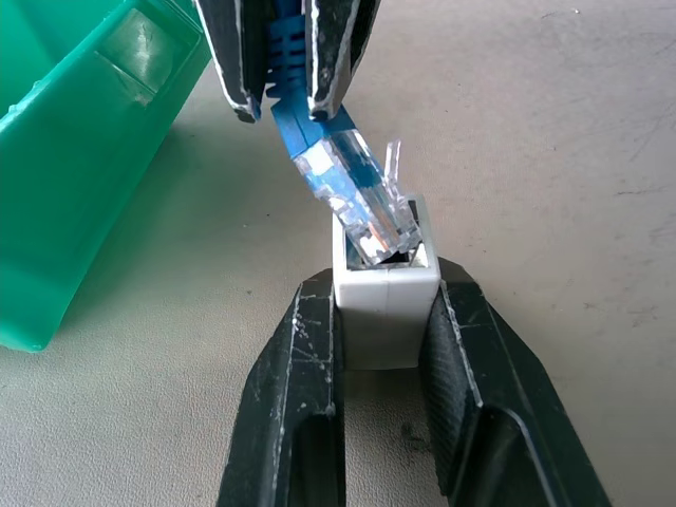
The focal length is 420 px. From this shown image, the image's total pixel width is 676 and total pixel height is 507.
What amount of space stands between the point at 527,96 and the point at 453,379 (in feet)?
0.426

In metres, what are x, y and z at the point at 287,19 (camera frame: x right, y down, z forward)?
(-0.008, -0.035, 0.062)

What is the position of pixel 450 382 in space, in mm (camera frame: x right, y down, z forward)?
(17, 20, 64)

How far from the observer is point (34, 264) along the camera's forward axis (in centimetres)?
7.9

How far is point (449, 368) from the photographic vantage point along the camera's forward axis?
65mm

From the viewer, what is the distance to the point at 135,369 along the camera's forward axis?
9.6 centimetres

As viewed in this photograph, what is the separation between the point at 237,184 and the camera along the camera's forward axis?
132 mm

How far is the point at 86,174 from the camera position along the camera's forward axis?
0.094 meters

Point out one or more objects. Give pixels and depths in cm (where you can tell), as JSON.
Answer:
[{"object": "white coupler", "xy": [383, 307], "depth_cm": 7.3}, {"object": "blue cable", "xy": [354, 201]}]

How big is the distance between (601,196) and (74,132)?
5.53 inches

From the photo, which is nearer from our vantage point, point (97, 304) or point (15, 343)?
point (15, 343)

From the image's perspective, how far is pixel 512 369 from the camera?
6.0cm

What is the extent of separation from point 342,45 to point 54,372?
97 millimetres

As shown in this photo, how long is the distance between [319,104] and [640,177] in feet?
0.370

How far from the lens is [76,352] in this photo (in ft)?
0.328

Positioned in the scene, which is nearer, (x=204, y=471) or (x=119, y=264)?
(x=204, y=471)

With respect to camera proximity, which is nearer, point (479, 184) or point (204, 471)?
point (204, 471)

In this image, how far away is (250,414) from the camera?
60mm
